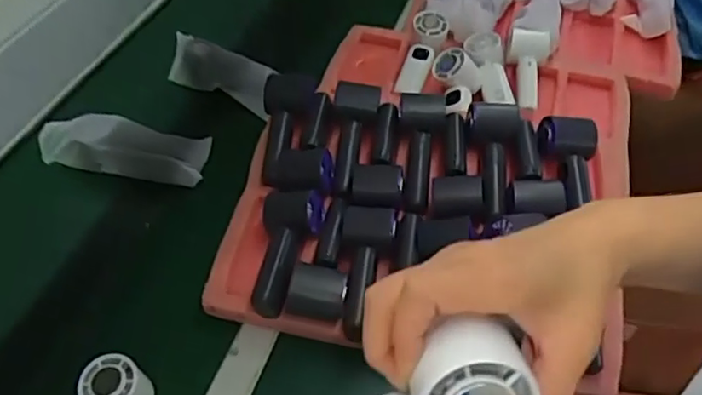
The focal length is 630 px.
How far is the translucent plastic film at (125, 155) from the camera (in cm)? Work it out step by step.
Edge pixels: (38, 133), (206, 161)
Physical span ≈ 22.0 cm
Span in pixels = √((206 − 38)² + (161 − 133)²) = 170 px
Distance from the camera = focal length × physical span ÷ span in pixels = 630 × 22.0 ÷ 170 = 81.5 cm
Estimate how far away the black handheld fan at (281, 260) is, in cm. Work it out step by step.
Edge pixels: (294, 191), (278, 316)
Physical span ≈ 13.6 cm
Span in pixels = √((294 − 278)² + (316 − 191)²) = 126 px
Distance from the camera = focal length × physical span ÷ span in pixels = 630 × 13.6 ÷ 126 = 68.0 cm
